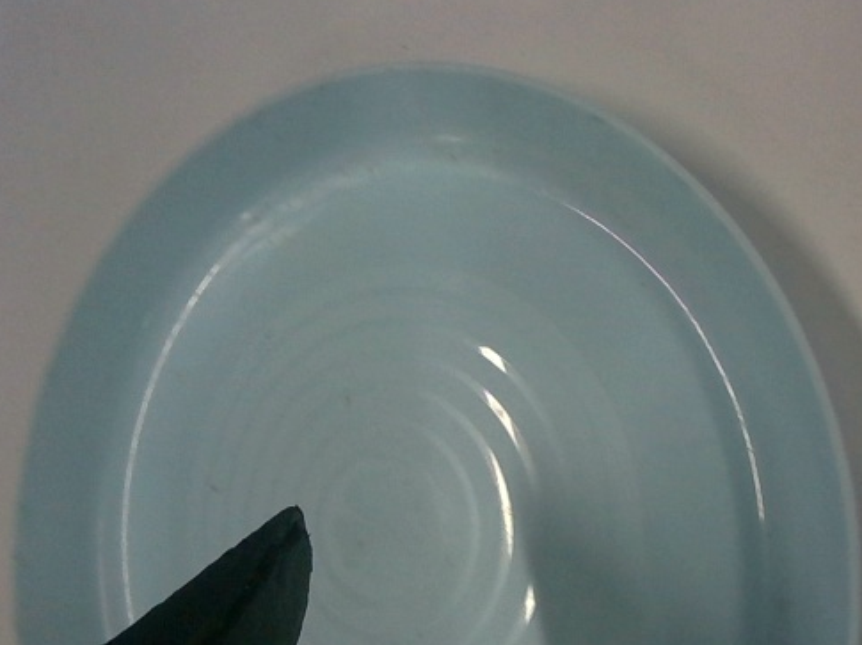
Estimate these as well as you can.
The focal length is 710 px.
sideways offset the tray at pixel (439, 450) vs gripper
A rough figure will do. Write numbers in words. Thirty millimetres left.
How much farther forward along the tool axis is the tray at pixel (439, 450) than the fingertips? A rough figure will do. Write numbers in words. Forty-one millimetres.
